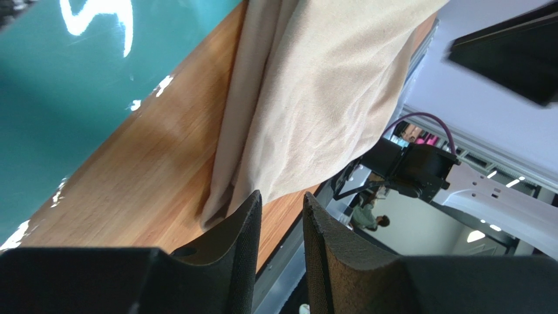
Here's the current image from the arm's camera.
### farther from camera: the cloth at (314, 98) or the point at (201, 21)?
That's the cloth at (314, 98).

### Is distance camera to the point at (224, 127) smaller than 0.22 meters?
Yep.

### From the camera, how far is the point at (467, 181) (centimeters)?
Close to 42.0 centimeters.

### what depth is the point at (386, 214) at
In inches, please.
About 158.1 inches.

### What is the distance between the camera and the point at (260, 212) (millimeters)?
Estimated at 128 millimeters.

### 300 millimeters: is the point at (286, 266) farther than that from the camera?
Yep.

